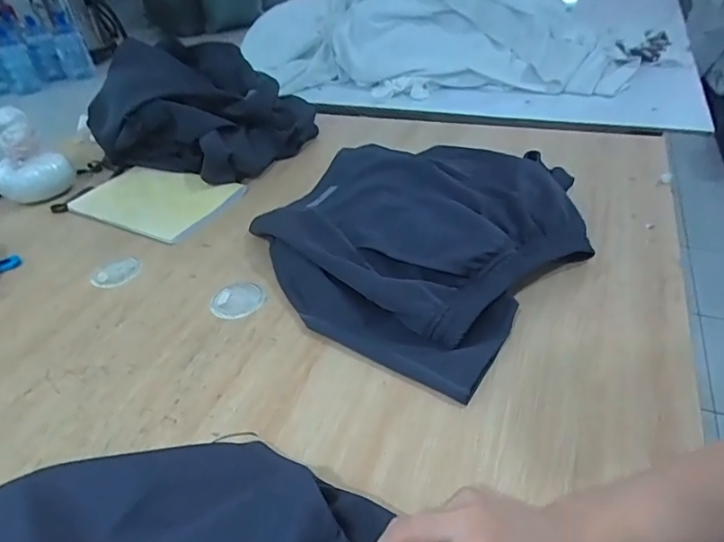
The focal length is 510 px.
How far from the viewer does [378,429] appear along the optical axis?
45.9cm

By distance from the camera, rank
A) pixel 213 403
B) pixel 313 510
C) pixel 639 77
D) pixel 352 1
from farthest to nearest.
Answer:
pixel 352 1
pixel 639 77
pixel 213 403
pixel 313 510

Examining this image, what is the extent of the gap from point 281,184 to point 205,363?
0.417m

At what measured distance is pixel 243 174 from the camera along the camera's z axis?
2.809 ft

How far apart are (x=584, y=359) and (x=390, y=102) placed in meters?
0.790

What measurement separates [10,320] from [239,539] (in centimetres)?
45.0

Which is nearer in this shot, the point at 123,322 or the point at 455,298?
the point at 455,298

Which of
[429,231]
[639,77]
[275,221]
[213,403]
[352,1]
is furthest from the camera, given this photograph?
[352,1]

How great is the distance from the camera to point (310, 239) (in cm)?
62.2

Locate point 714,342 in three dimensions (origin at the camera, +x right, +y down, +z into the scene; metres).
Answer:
(1.035, 0.210, 1.487)

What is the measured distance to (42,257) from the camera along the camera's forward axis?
737mm

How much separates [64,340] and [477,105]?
37.68 inches

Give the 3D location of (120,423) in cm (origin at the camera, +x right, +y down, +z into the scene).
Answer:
(-23.5, 14.9, 49.4)

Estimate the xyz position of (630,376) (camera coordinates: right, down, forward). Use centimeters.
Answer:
(26.2, 10.3, 49.6)

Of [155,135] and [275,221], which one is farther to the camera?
[155,135]

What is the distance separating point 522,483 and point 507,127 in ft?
2.410

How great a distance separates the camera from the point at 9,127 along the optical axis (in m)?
0.812

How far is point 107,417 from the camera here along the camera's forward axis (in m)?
0.501

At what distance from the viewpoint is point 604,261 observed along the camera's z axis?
2.067 ft

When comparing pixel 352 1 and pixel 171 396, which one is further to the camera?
pixel 352 1

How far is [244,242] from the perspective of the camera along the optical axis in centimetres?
73.3

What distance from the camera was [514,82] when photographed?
3.654ft

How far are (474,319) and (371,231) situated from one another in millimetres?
172
